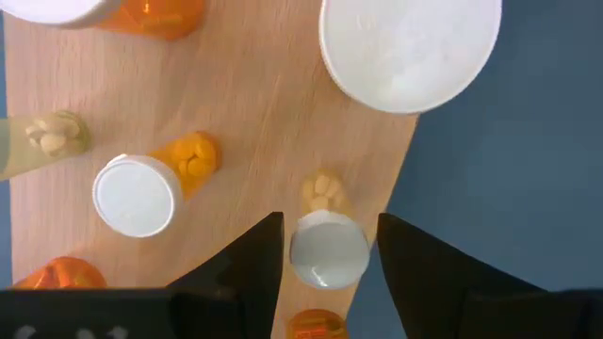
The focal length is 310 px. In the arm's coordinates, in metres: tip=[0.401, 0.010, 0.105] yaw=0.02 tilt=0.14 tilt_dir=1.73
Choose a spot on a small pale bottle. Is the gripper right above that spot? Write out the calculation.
Small pale bottle: at (328, 249)
Going straight down, the gripper lands at: (332, 225)
Error right in the image ≈ -0.002 m
Error up in the image ≈ -0.004 m
Image right, in the arm's axes = (cos(yaw), sin(yaw)) = (cos(0.02), sin(0.02)) = (1.000, 0.020)
Image up, in the arm's axes = (-sin(yaw), cos(yaw)) = (-0.020, 1.000)
Move = error right * image right + error up * image up = -0.002 * (1.000, 0.020) + (-0.004) * (-0.020, 1.000) = (-0.002, -0.004) m
New position = tip + move = (0.401, 0.010) + (-0.002, -0.004) = (0.399, 0.006) m
Length of the move = sqrt((-0.002)^2 + (-0.004)^2) = 0.004 m
Lined up (within 0.02 m)? 0.004 < 0.02, so yes
